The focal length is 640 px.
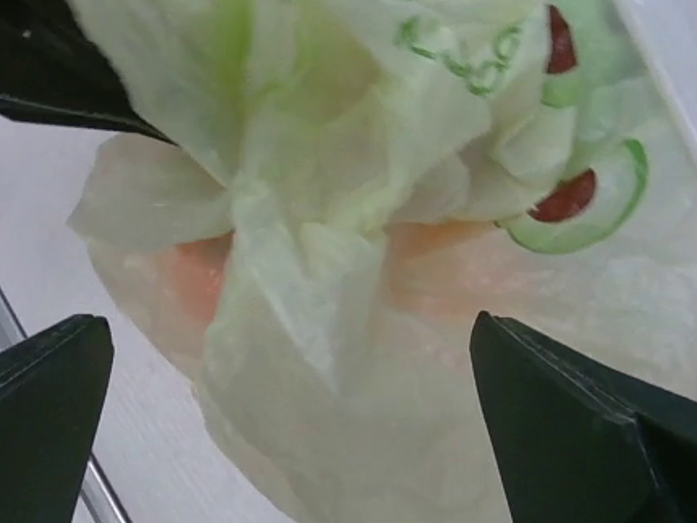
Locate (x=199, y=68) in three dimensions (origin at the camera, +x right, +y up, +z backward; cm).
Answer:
(-3.7, 4.8, -15.4)

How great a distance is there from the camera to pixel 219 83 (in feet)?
0.522

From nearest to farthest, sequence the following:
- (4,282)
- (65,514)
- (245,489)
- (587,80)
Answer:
(65,514) → (587,80) → (245,489) → (4,282)

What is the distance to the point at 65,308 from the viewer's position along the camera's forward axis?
365mm

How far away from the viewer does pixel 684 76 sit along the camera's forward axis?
0.180 m

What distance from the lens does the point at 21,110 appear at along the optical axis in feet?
0.565

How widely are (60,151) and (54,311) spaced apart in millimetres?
99

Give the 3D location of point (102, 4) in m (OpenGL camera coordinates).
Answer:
(-0.054, 0.057, -0.134)

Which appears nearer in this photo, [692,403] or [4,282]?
[692,403]

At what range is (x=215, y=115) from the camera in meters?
0.163

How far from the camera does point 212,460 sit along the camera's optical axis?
0.325 meters

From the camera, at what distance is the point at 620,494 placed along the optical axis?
88 millimetres

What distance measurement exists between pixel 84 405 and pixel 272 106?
0.286ft

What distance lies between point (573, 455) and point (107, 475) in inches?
12.12

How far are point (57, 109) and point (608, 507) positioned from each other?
0.537 ft

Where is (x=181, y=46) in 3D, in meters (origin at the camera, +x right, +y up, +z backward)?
(-0.040, 0.052, -0.148)

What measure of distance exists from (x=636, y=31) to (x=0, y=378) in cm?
18.3

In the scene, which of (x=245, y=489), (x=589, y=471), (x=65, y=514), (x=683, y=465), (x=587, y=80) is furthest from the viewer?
(x=245, y=489)

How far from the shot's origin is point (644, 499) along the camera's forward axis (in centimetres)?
8.2

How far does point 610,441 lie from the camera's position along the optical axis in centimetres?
9.0

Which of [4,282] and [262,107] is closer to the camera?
[262,107]

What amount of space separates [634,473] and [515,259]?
14.3cm

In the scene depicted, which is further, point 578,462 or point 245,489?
point 245,489
